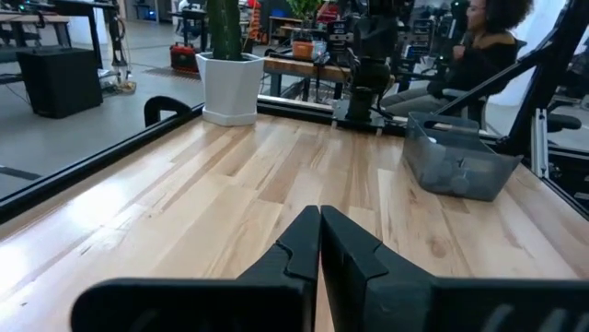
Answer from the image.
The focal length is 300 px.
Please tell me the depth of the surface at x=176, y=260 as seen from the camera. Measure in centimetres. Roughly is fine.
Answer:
30 centimeters
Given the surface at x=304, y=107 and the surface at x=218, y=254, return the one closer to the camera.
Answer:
the surface at x=218, y=254
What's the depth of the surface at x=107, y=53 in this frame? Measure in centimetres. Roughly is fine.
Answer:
443 centimeters
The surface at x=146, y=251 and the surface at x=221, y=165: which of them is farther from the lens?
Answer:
the surface at x=221, y=165
